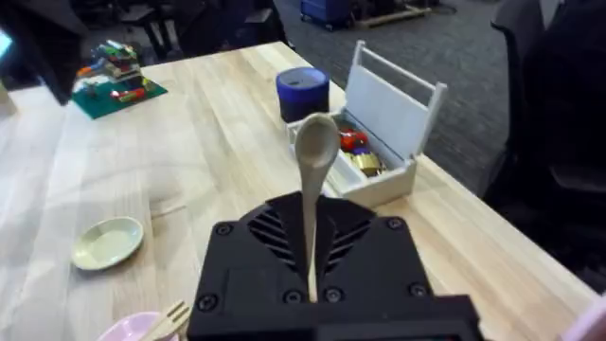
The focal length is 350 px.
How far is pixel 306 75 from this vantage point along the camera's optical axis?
2.136 feet

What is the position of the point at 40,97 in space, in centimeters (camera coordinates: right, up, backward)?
(-59.6, 15.3, -77.1)

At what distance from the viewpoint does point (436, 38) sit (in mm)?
3541

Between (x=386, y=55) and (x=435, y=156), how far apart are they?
5.197ft

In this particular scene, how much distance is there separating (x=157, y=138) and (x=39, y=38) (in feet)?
0.997

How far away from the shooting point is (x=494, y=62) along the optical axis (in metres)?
2.992

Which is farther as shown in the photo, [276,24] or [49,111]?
[276,24]

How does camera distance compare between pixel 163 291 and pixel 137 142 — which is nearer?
pixel 163 291

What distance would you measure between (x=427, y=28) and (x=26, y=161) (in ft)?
12.961

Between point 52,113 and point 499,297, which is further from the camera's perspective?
point 52,113

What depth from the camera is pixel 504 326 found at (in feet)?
1.062

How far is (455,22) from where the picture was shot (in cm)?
394.8

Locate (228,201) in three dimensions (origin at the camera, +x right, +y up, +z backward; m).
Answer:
(-0.108, -0.049, -0.477)

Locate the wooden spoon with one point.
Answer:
(314, 145)

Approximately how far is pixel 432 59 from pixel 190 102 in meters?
2.875

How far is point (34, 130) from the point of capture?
65.7 cm

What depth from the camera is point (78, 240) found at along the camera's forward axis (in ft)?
1.367

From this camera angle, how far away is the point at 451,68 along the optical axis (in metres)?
2.924
